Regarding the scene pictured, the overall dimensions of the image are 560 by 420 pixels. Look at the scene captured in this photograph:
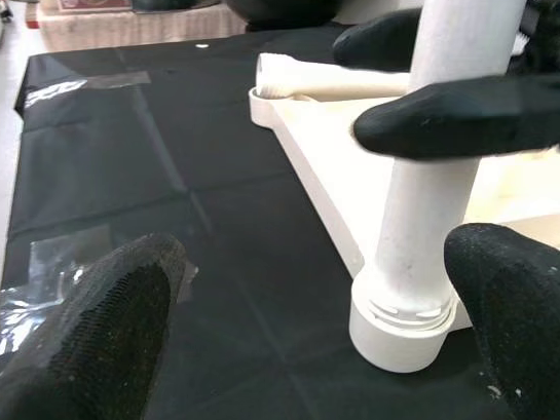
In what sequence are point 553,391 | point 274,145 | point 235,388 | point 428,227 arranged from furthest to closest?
point 274,145 → point 235,388 → point 428,227 → point 553,391

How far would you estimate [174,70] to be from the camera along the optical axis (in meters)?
0.630

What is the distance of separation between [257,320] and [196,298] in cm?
4.4

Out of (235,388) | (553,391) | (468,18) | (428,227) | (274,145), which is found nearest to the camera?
(553,391)

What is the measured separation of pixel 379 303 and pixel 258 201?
0.175 meters

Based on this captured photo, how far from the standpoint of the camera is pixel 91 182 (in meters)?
0.382

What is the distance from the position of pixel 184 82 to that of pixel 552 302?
0.581 metres

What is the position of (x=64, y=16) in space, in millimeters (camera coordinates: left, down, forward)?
(494, -442, 946)

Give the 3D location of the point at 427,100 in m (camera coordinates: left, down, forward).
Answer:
(-0.048, -0.036, 0.134)

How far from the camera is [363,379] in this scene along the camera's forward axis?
0.228m

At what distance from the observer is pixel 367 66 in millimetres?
206

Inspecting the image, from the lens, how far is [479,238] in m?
0.091

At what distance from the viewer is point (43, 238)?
32.0 cm

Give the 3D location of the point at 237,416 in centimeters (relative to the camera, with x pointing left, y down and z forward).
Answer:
(2.1, 10.3, 21.2)

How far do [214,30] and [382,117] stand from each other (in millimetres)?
1080

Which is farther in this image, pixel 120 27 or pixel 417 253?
pixel 120 27

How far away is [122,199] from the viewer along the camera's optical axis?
0.362 metres

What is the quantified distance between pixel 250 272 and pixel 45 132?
1.033ft

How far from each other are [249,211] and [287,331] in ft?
0.412

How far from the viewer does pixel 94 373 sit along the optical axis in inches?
2.45

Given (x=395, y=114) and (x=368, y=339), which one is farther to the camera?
(x=368, y=339)

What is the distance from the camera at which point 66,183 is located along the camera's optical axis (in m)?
0.381

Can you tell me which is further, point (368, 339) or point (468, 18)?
point (368, 339)
